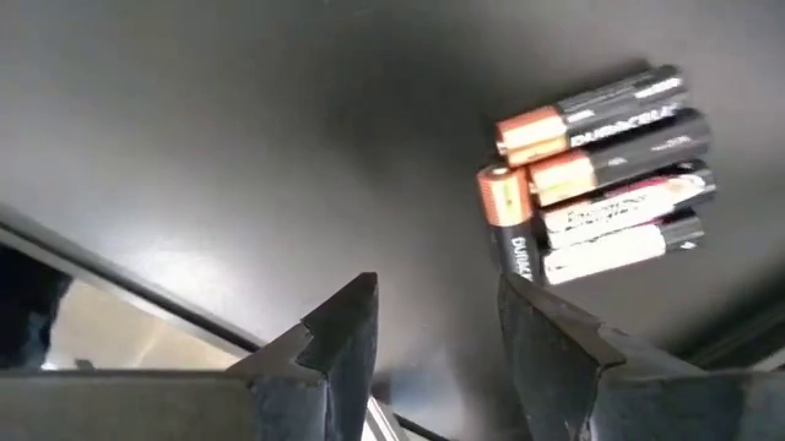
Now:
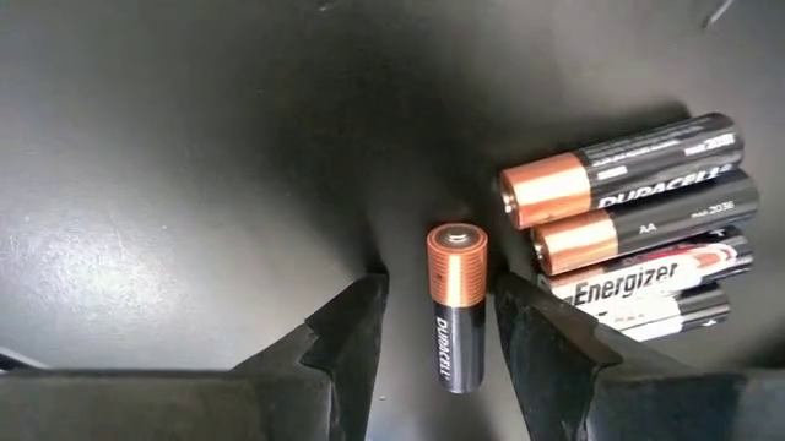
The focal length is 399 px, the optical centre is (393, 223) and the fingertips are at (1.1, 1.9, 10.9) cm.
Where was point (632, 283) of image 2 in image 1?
[614, 211]
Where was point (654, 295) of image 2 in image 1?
[635, 221]
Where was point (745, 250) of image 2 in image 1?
[709, 179]
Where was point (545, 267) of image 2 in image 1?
[537, 199]
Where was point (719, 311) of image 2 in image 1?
[696, 235]
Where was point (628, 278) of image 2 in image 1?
[611, 207]
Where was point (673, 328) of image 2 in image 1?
[659, 252]
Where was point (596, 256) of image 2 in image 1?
[580, 188]
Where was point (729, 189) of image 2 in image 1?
[685, 126]
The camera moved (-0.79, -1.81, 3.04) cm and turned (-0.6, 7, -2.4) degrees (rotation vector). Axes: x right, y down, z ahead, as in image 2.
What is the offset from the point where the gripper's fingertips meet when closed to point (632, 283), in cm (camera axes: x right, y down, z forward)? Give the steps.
Same point in image 1: (614, 211)
Lens distortion: small
With the camera's turn undone = (614, 211) rotated by (0.6, -7, 2.4) degrees = (554, 215)
Shift in x = 554 - 632 = -78 px
Pixels from centre = 554 - 393 = 161 px
Depth = (focal length * move right - pixels from centre * move ahead) / shift = (399 * (-0.79) - 161 * 3.04) / (-78) = (-315.21 - 489.44) / (-78) = -804.65 / (-78) = 10.3 cm
Right of the camera = (x - centre x) * depth / focal length = (632 - 393) * 10.3 / 399 = 6.2 cm
Down from the camera = (y - centre y) * depth / focal length = (283 - 223) * 10.3 / 399 = 1.5 cm
Offset = (right, down, depth) - fingertips = (6.2, 1.5, 10.3) - (1.1, 1.9, 10.9) = (5.1, -0.4, -0.6) cm
Between the fingers? no
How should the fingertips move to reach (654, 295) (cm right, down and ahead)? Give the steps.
Same point in image 1: (635, 221)
Lens distortion: small
With the camera's turn undone = (635, 221) rotated by (0.6, -7, 2.4) degrees = (573, 226)
Shift in x = 573 - 654 = -81 px
Pixels from centre = 573 - 393 = 180 px
Depth = (focal length * move right - pixels from centre * move ahead) / shift = (399 * (-0.79) - 180 * 3.04) / (-81) = (-315.21 - 547.2) / (-81) = -862.41 / (-81) = 10.6 cm
Right of the camera = (x - centre x) * depth / focal length = (654 - 393) * 10.6 / 399 = 6.9 cm
Down from the camera = (y - centre y) * depth / focal length = (295 - 223) * 10.6 / 399 = 1.9 cm
Offset = (right, down, depth) - fingertips = (6.9, 1.9, 10.6) - (1.1, 1.9, 10.9) = (5.8, 0.0, -0.3) cm
Between the fingers? no
